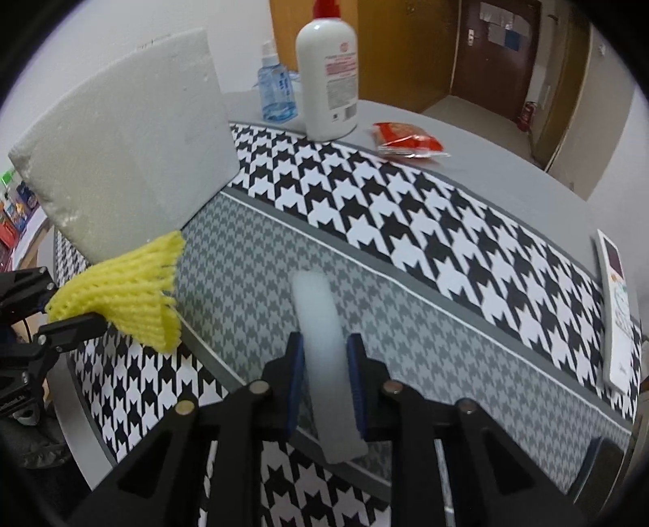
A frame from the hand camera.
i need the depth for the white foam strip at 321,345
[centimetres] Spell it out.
twelve centimetres
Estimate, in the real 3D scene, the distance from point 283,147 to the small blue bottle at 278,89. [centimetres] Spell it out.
eleven centimetres
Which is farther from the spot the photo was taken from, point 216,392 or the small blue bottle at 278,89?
the small blue bottle at 278,89
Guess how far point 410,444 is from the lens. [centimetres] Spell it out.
five centimetres
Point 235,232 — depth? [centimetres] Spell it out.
nineteen centimetres
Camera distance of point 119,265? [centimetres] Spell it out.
nine centimetres
